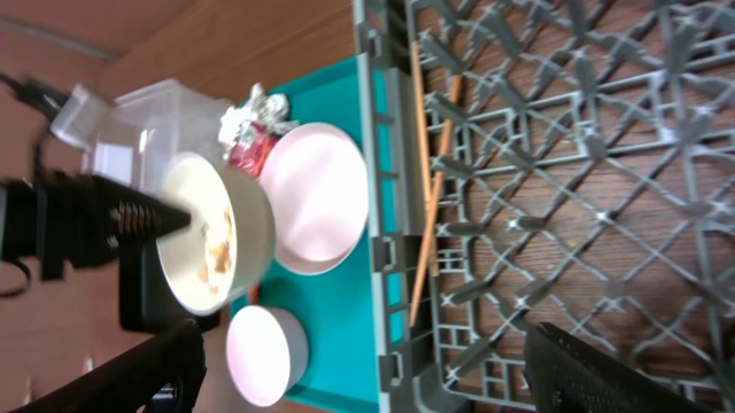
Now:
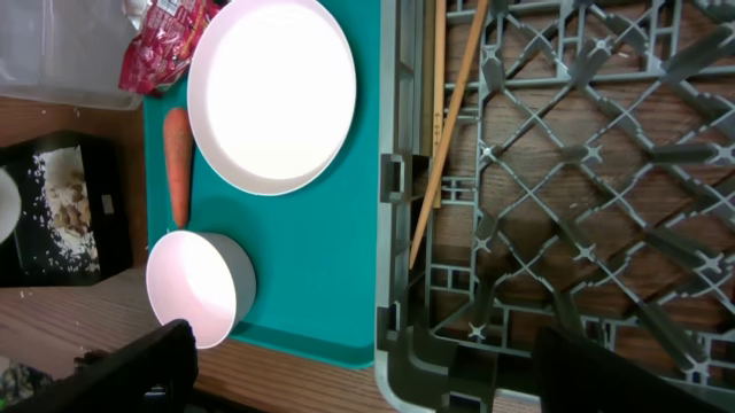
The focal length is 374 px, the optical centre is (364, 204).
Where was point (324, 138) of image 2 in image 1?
[352, 226]
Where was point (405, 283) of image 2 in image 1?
[407, 338]
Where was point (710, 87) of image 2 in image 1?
[635, 161]
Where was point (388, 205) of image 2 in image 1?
[379, 274]
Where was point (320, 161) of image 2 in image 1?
[349, 244]
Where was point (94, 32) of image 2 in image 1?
hidden
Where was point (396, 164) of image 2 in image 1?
[387, 243]
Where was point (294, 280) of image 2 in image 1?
[336, 345]
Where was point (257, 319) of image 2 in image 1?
[310, 382]
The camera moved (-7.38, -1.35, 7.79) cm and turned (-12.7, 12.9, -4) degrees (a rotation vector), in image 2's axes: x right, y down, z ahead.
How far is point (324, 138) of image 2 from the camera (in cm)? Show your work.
Match in image 1: (352, 226)
Lens distortion: small
Without the rotation = (352, 226) rotated by (12.7, -12.9, 4) degrees = (266, 138)
Disparity in x = 266 - 324 = -58 px
Pixels from centre = 266 - 364 = -98 px
Depth = (focal length * move right - pixels from centre * move ahead) / disparity = (374 * (-7.38) - (-98) * 7.79) / (-58) = (-2760.12 - (-763.42)) / (-58) = -1996.7 / (-58) = 34.4 cm
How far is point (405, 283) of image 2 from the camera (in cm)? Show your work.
Match in image 1: (407, 338)
Lens distortion: small
Without the rotation = (407, 338) rotated by (12.7, -12.9, 4) degrees = (316, 250)
Disparity in x = 316 - 405 = -89 px
Pixels from centre = 316 - 364 = -48 px
Depth = (focal length * move right - pixels from centre * move ahead) / disparity = (374 * (-7.38) - (-48) * 7.79) / (-89) = (-2760.12 - (-373.92)) / (-89) = -2386.2 / (-89) = 26.8 cm
